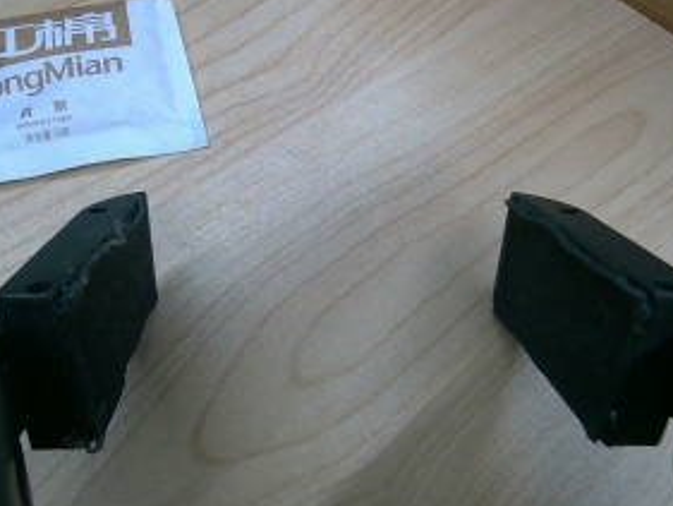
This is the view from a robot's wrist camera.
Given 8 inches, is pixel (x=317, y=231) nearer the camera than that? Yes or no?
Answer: yes
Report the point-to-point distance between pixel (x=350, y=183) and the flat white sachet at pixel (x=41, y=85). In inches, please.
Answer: about 2.9 inches
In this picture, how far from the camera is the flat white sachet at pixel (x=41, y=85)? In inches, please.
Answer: about 4.4 inches
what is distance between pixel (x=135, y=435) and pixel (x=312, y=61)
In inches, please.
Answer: about 3.7 inches
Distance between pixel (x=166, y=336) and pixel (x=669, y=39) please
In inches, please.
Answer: about 5.7 inches
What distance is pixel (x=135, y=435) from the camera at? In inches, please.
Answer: about 3.5 inches
